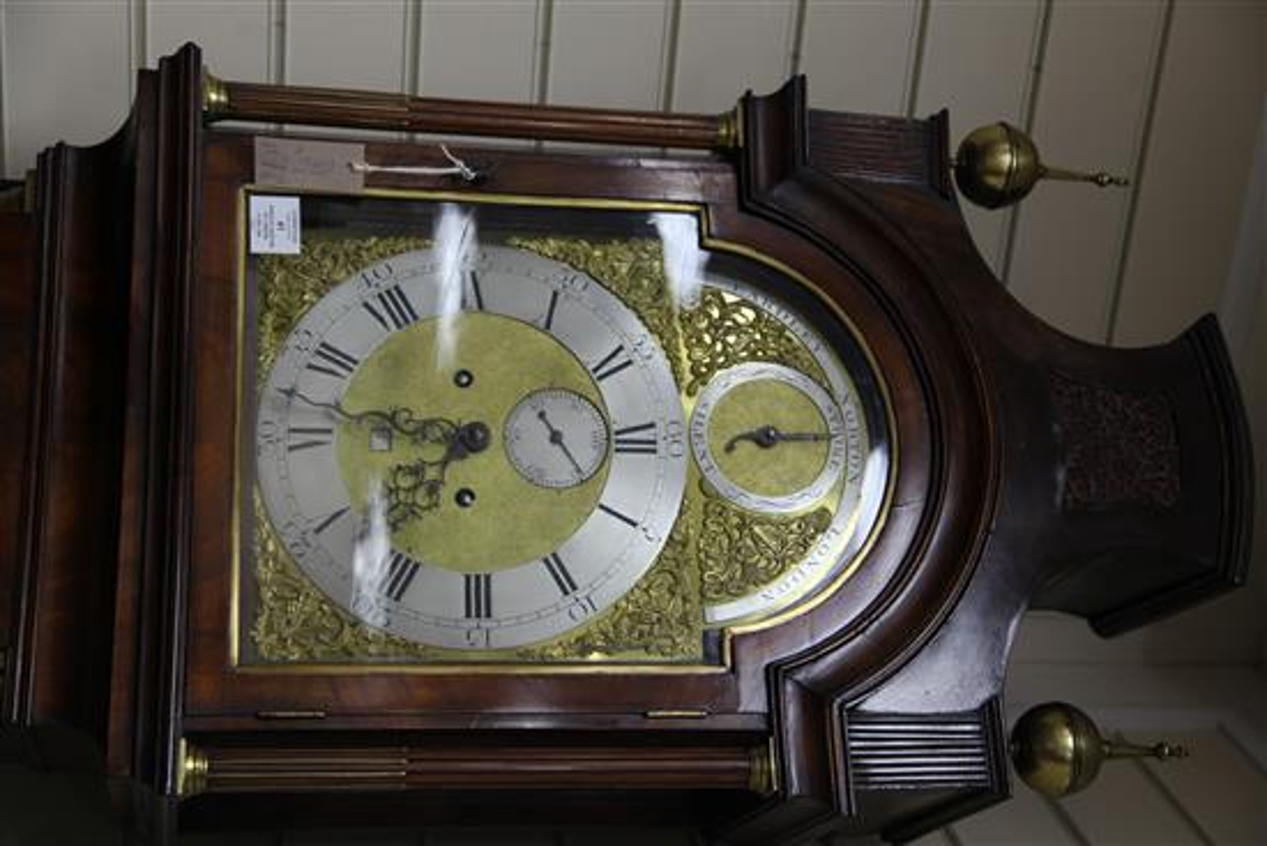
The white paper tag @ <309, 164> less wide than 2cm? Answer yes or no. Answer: No.
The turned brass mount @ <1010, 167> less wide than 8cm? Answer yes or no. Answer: Yes.
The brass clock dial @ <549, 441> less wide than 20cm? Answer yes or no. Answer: No.
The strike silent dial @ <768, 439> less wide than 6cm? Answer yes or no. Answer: No.
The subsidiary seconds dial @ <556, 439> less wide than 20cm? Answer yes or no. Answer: Yes.
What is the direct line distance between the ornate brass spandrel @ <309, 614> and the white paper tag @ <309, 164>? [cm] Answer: They're about 29.3cm apart.
